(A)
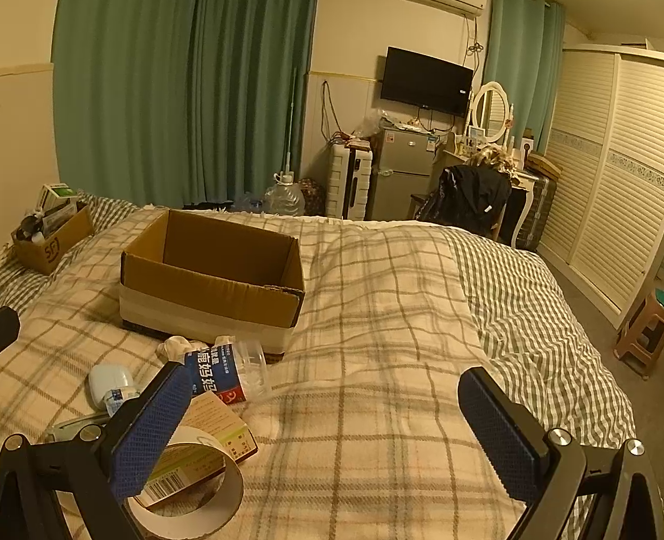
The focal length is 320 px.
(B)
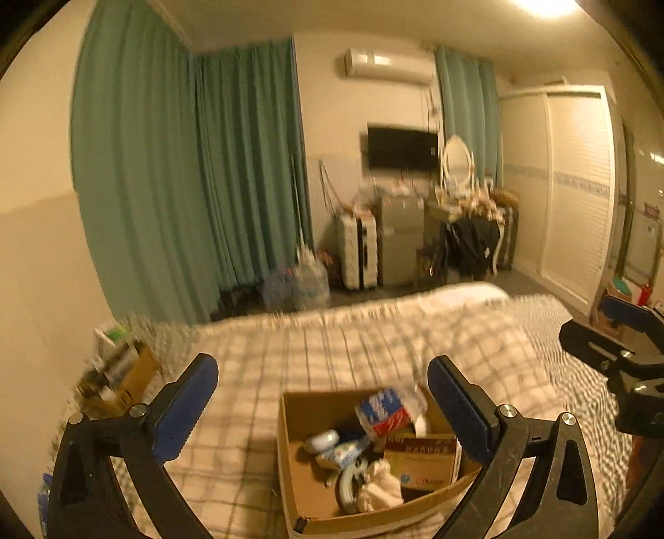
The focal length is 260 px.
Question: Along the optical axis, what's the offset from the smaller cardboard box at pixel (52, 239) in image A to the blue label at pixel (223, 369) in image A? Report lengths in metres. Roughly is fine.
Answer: -0.26 m.

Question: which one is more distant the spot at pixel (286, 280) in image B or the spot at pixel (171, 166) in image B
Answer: The spot at pixel (286, 280) in image B.

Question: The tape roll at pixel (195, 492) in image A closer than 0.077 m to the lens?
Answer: No.

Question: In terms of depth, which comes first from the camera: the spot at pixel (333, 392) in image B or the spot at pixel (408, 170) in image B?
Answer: The spot at pixel (333, 392) in image B.

